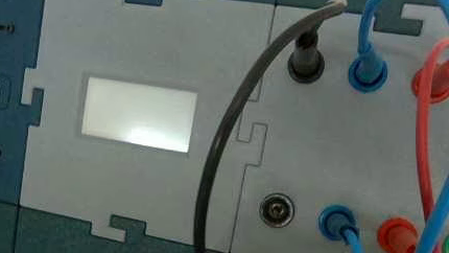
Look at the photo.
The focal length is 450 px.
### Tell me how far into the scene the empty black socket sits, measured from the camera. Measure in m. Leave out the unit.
0.174

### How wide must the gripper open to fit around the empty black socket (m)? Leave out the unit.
0.013

